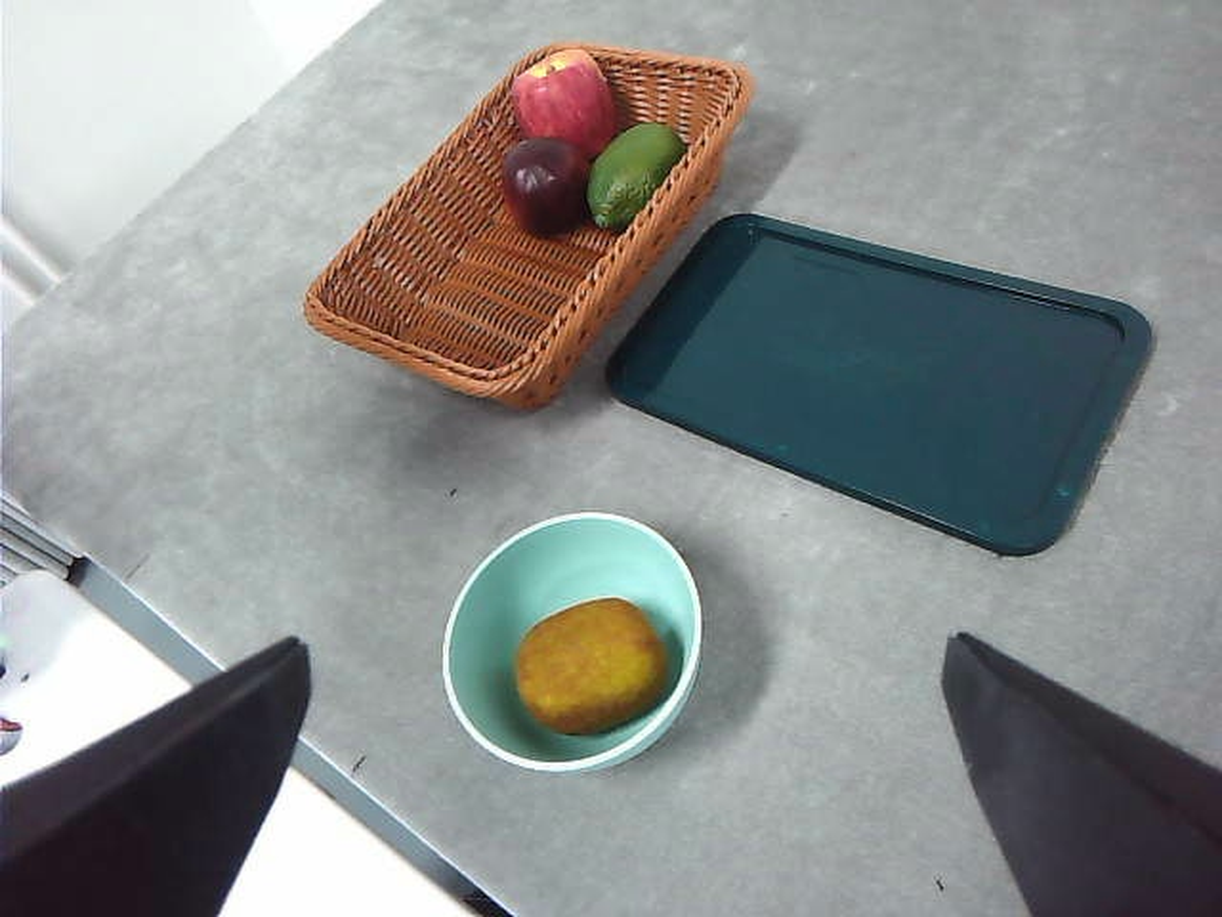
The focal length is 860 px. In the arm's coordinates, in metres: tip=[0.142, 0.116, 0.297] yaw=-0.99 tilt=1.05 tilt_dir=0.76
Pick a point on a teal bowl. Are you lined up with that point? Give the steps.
Teal bowl: pixel (480, 633)
Where the gripper would land if it went straight down: below the picture
Gap right in the picture ≈ -0.144 m
Gap up in the picture ≈ 0.132 m
Picture right, in the arm's axes = (cos(yaw), sin(yaw)) = (cos(-0.99), sin(-0.99)) = (0.549, -0.836)
Picture up, in the arm's axes = (-sin(yaw), cos(yaw)) = (0.836, 0.549)
Move = gap right * picture right + gap up * picture up = -0.144 * (0.549, -0.836) + 0.132 * (0.836, 0.549) = (0.031, 0.193) m
Goal = tip + move = (0.142, 0.116) + (0.031, 0.193) = (0.173, 0.309) m
Length of the move = sqrt(0.031^2 + 0.193^2) = 0.195 m
Lined up (within 0.02 m)? 0.195 >= 0.02, so no
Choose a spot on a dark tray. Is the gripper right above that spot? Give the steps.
Dark tray: pixel (879, 373)
Where the gripper would land if it went straight down: below the picture
Gap right in the picture ≈ 0.065 m
Gap up in the picture ≈ 0.277 m
Picture right, in the arm's axes = (cos(yaw), sin(yaw)) = (cos(-0.99), sin(-0.99)) = (0.549, -0.836)
Picture up, in the arm's axes = (-sin(yaw), cos(yaw)) = (0.836, 0.549)
Move = gap right * picture right + gap up * picture up = 0.065 * (0.549, -0.836) + 0.277 * (0.836, 0.549) = (0.267, 0.098) m
Goal = tip + move = (0.142, 0.116) + (0.267, 0.098) = (0.409, 0.214) m
Length of the move = sqrt(0.267^2 + 0.098^2) = 0.284 m
Lined up (within 0.02 m)? 0.284 >= 0.02, so no
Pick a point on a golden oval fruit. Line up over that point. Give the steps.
Golden oval fruit: pixel (594, 665)
Where the gripper would land if it went straight down: below the picture
Gap right in the picture ≈ -0.085 m
Gap up in the picture ≈ 0.107 m
Picture right, in the arm's axes = (cos(yaw), sin(yaw)) = (cos(-0.99), sin(-0.99)) = (0.549, -0.836)
Picture up, in the arm's axes = (-sin(yaw), cos(yaw)) = (0.836, 0.549)
Move = gap right * picture right + gap up * picture up = -0.085 * (0.549, -0.836) + 0.107 * (0.836, 0.549) = (0.043, 0.130) m
Goal = tip + move = (0.142, 0.116) + (0.043, 0.130) = (0.185, 0.246) m
Length of the move = sqrt(0.043^2 + 0.130^2) = 0.137 m
Lined up already (within 0.02 m)? 0.137 >= 0.02, so no
